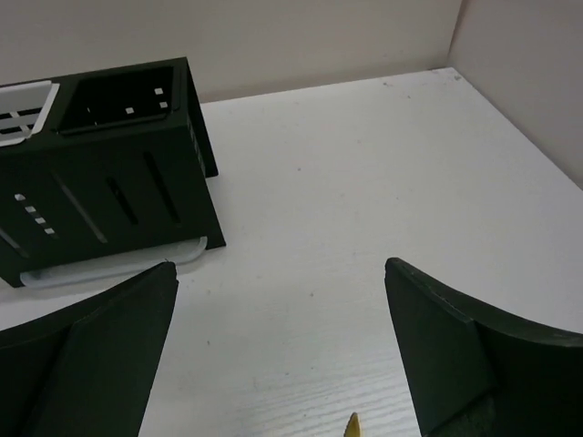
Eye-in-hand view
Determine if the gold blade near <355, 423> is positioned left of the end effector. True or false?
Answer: false
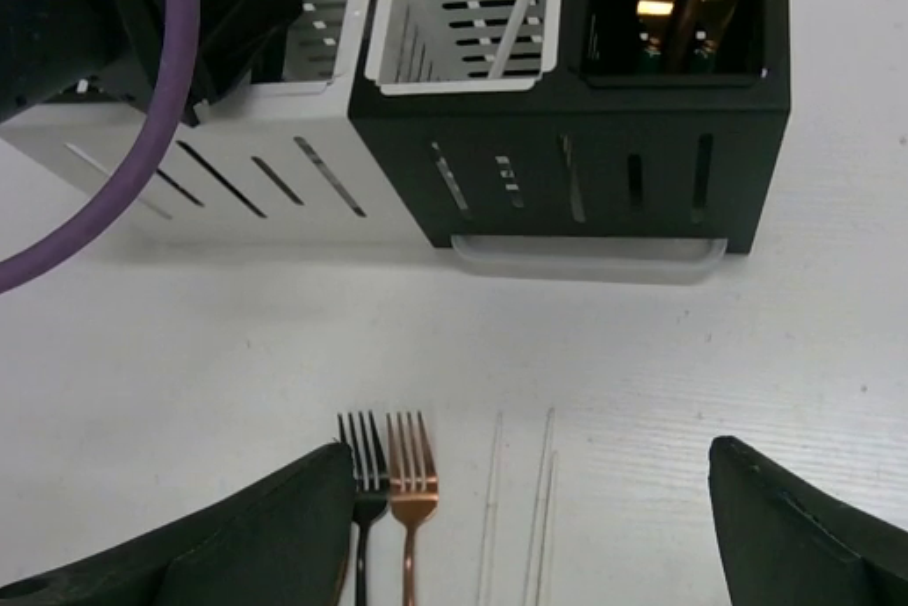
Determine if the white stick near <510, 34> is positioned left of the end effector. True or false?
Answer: true
